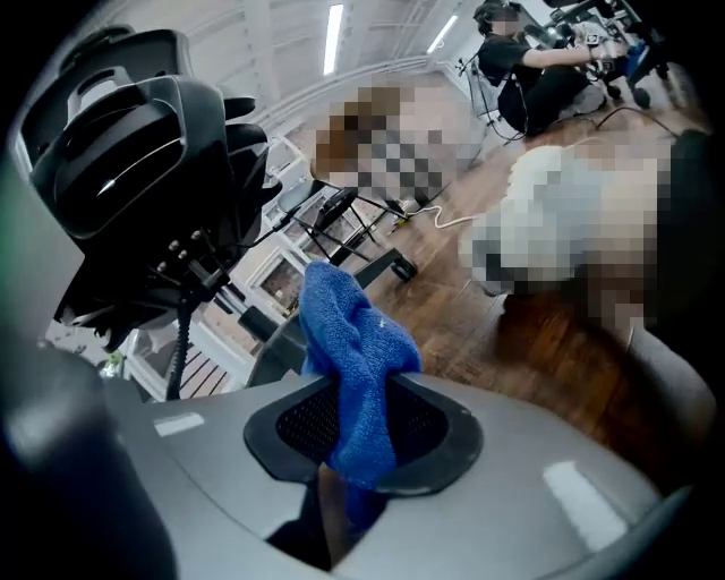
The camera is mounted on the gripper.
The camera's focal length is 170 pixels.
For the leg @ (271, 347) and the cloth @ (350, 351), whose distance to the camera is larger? The leg.
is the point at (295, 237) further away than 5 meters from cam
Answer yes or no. No.
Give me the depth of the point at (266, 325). 0.31 meters.
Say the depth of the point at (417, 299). 0.35 meters.
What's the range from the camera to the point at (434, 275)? 0.37 meters.
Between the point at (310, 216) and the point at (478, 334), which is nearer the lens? The point at (478, 334).
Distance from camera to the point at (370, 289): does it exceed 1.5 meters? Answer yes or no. No.
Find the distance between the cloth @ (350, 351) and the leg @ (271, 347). 0.28 meters.
